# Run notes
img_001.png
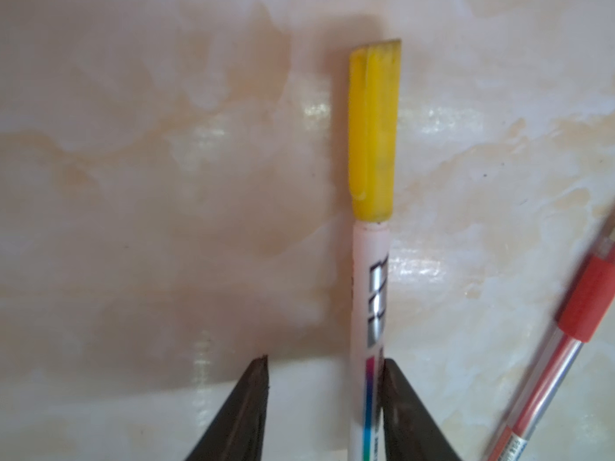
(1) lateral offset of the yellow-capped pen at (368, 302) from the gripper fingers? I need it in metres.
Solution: right by 0.013 meters
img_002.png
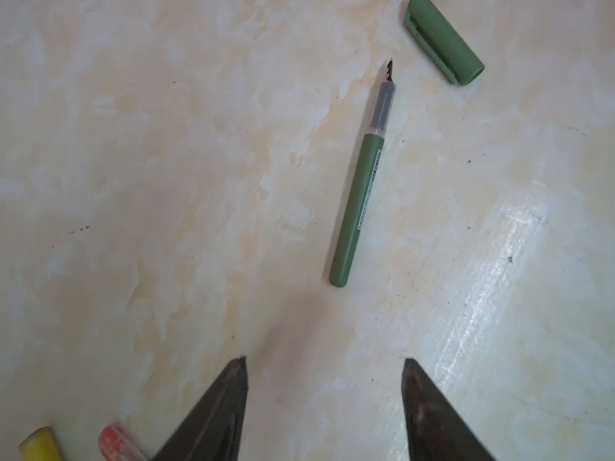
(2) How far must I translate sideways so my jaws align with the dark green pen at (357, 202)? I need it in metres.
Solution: right by 0.020 meters
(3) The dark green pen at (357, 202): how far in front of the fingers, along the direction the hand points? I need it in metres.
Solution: ~0.084 meters
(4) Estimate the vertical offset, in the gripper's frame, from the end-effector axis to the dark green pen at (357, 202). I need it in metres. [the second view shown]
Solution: up by 0.016 meters
